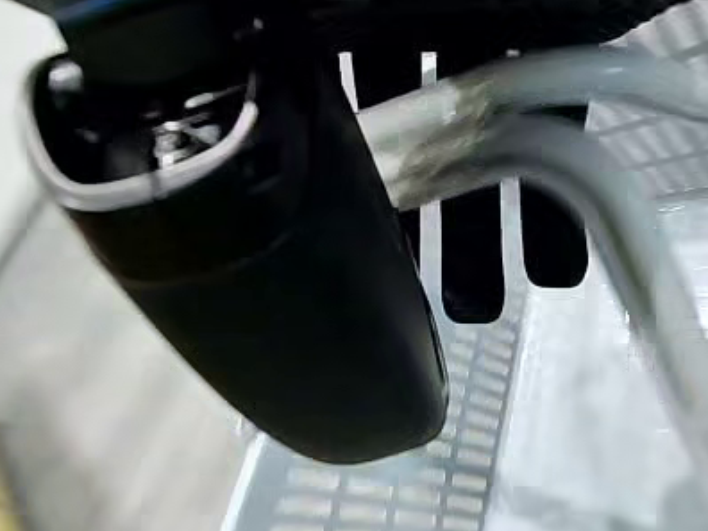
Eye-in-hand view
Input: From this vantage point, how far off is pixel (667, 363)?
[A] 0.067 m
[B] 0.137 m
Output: [B]
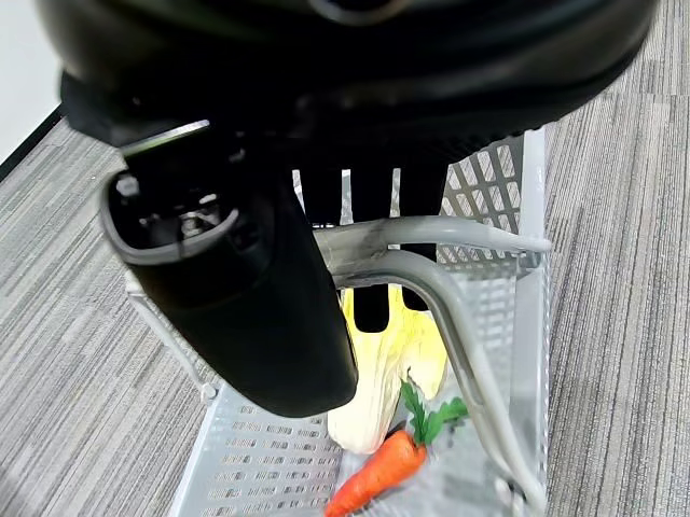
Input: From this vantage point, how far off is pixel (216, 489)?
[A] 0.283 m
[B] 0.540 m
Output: [A]
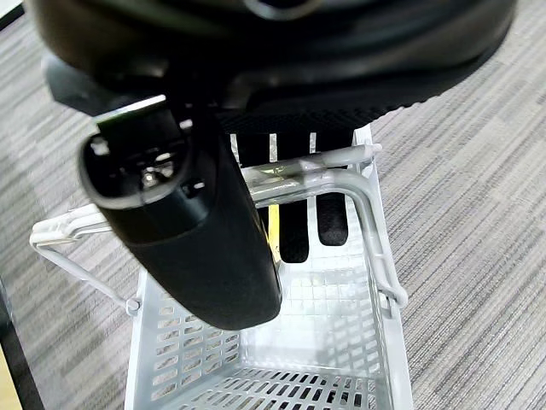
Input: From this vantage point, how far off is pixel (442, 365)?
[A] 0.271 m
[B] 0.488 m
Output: [B]
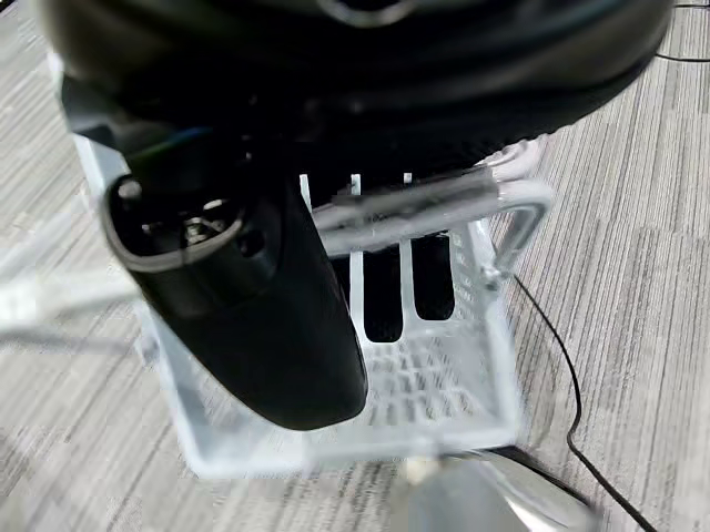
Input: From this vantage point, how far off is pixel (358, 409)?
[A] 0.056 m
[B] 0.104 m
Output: [B]
